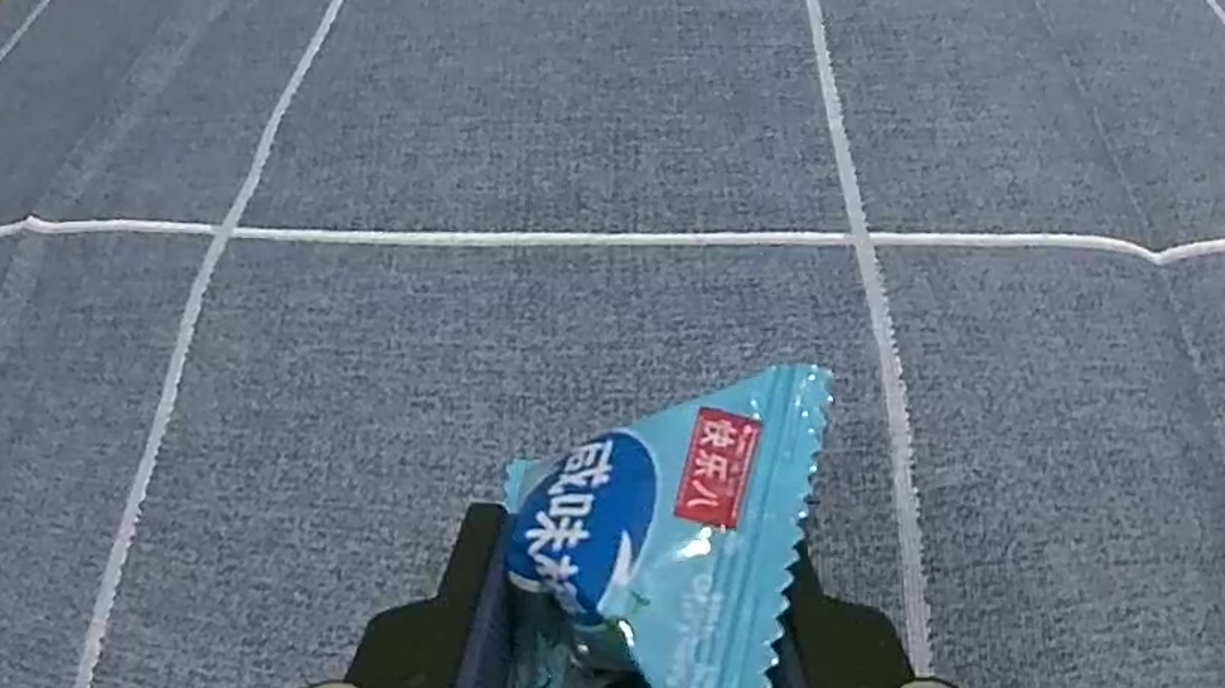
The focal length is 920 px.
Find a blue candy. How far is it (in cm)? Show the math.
Position in the image: (652, 546)
Edges: (506, 546), (798, 550)
Apparent size = sqrt((798 - 506)^2 + (550 - 546)^2) = 292 px
True size ≈ 3.3 cm
Distance from the camera = focal length * true size / apparent size = 920 * 3.3 / 292 = 10.4 cm
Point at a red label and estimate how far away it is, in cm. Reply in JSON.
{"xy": [718, 438], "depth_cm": 10.4}
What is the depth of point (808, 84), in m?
0.197
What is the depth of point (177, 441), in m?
0.146
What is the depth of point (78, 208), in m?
0.187
